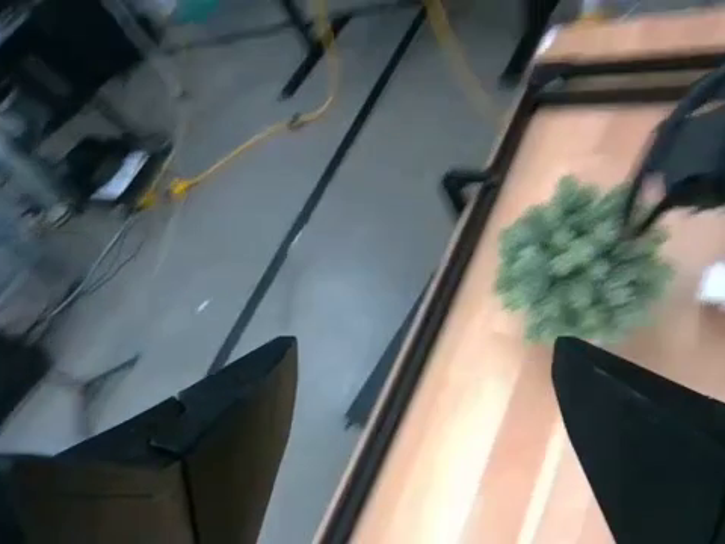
### What distance is the spot at pixel [248, 64] from the camera at?
A. 7.11 meters B. 3.68 meters
B.

### Which of these two is further from the camera: the spot at pixel [206, 301], the spot at pixel [583, 505]?
A. the spot at pixel [583, 505] B. the spot at pixel [206, 301]
B.

### What is the distance between the camera and the spot at pixel [225, 352]?
A. 1.17 meters B. 2.06 meters
B.

### Looking at this photo, would you say the spot at pixel [206, 50] is nearer to the camera than the spot at pixel [299, 67]?
A. No B. Yes
A.

### Work out how far the spot at pixel [627, 82] is from the camera's viewpoint.
A. 0.15 meters B. 0.63 meters C. 0.31 meters D. 1.29 meters
B.

